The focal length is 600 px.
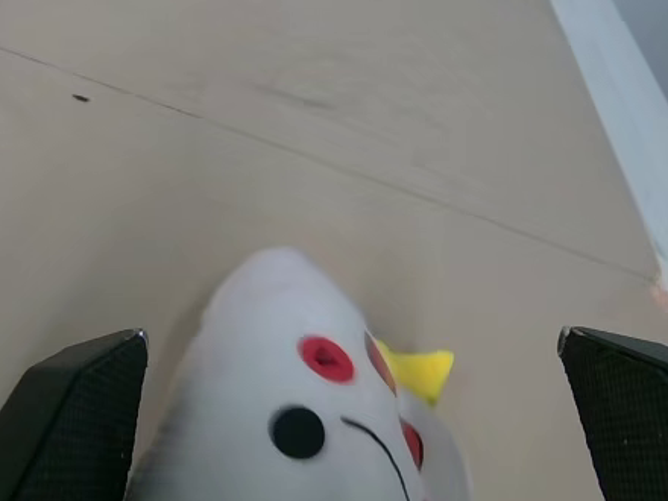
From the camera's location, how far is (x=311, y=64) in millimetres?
263

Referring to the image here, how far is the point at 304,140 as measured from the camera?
22.7cm

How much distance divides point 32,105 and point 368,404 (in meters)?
0.136

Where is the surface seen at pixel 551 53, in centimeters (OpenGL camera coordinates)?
(14.6, 13.2, -41.9)

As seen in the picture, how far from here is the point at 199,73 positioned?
0.732 feet

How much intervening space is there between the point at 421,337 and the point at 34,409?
127mm

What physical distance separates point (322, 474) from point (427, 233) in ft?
0.478

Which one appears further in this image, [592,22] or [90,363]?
[592,22]

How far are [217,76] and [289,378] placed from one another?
155 millimetres

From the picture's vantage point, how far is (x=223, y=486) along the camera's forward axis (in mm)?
81

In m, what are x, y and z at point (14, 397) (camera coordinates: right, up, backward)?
(-0.038, -0.017, -0.068)

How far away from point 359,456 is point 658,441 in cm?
4.4

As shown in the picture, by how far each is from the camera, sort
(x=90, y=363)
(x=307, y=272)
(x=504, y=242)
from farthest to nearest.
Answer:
(x=504, y=242)
(x=307, y=272)
(x=90, y=363)

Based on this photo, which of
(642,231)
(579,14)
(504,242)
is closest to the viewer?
(504,242)

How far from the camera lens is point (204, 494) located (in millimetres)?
80

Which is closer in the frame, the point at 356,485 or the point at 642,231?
the point at 356,485

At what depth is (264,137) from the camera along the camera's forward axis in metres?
0.217

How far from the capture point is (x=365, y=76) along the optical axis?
278mm

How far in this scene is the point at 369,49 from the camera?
11.65 inches

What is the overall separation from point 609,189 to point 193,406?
28.9 cm

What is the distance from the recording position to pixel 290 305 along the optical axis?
126 mm

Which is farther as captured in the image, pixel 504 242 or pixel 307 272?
pixel 504 242

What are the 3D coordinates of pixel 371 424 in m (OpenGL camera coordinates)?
(0.007, -0.032, -0.108)
